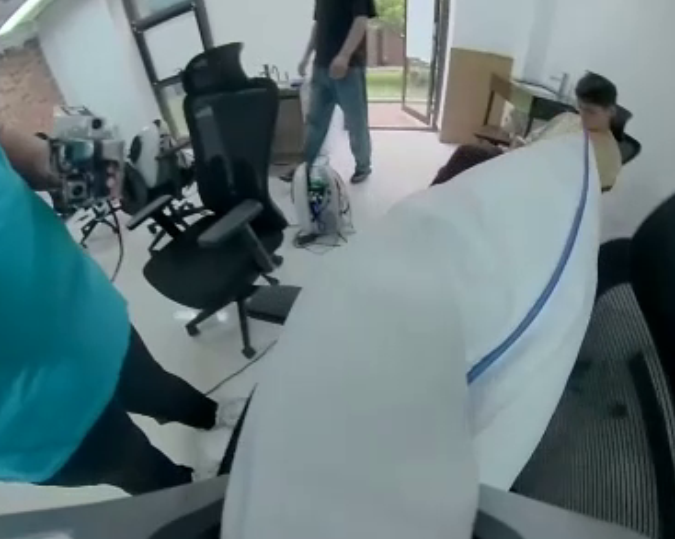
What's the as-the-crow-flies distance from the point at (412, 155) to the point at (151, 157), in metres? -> 2.21 meters
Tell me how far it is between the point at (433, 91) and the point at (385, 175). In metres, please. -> 1.50 meters
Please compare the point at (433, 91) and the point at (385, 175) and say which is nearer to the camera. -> The point at (385, 175)
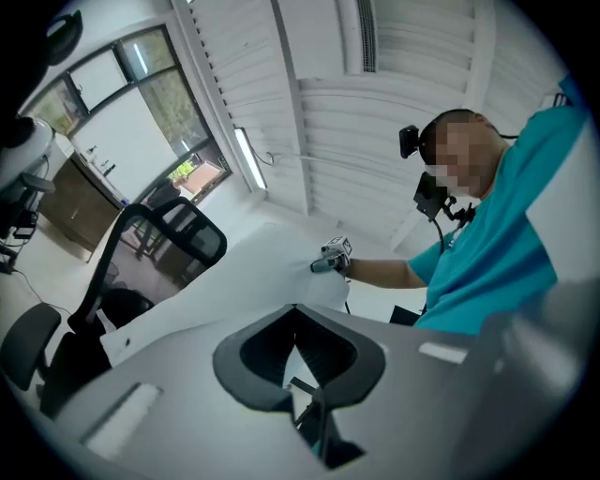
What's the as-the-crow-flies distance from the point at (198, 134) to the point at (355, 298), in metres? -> 3.99 meters
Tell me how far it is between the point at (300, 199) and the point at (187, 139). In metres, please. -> 2.48 meters
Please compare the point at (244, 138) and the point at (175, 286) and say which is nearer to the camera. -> The point at (244, 138)
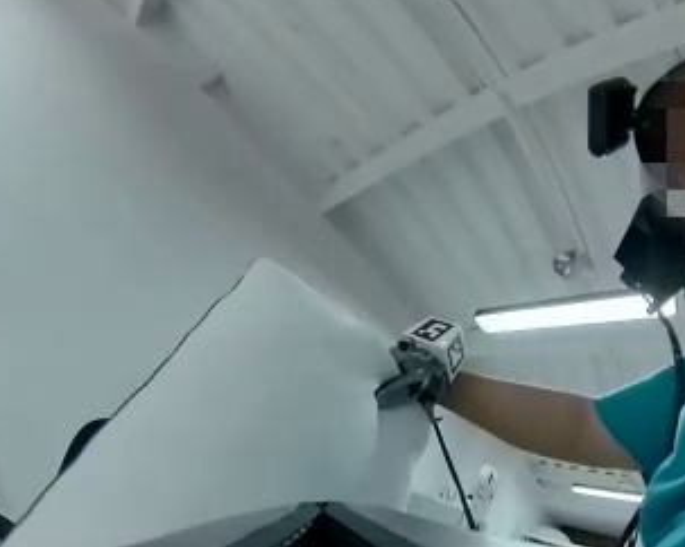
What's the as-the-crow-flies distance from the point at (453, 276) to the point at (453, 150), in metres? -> 0.98 meters
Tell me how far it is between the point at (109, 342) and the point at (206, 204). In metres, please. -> 0.94 meters
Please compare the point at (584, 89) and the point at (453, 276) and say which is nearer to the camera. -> The point at (584, 89)
